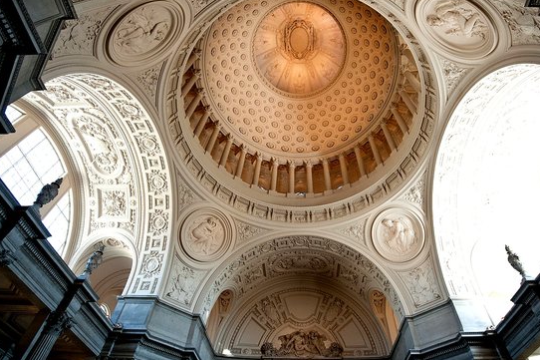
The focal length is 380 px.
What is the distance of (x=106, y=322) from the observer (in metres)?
13.0

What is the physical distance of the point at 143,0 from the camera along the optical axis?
10.2 metres

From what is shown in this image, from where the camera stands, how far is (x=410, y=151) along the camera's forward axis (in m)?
16.0

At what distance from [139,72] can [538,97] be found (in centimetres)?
1424

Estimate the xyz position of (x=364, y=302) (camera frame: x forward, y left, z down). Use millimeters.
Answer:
(19362, -4872, 6317)

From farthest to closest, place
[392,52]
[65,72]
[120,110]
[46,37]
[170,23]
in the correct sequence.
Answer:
[392,52], [120,110], [170,23], [65,72], [46,37]

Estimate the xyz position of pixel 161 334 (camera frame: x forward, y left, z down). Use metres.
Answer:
(14.36, 4.00, 5.73)

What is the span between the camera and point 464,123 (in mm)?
14173

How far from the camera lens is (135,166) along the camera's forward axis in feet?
51.9

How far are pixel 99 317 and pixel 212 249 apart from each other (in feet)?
18.2

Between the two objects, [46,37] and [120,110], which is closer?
[46,37]

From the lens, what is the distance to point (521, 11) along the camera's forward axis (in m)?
8.85

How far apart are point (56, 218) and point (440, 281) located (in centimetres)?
1545

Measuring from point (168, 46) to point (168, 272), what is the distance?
8870 mm

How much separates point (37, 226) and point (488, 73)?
13.9 metres

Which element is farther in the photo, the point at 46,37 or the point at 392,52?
the point at 392,52

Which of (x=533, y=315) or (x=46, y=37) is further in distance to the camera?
(x=533, y=315)

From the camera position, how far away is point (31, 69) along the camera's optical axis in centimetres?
770

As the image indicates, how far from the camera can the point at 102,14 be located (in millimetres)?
9977

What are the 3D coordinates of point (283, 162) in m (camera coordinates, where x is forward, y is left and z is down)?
(19.96, -0.73, -0.96)

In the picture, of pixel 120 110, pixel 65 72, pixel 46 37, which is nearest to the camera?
pixel 46 37

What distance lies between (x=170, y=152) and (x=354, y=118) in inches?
375

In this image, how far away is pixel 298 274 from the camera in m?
20.3
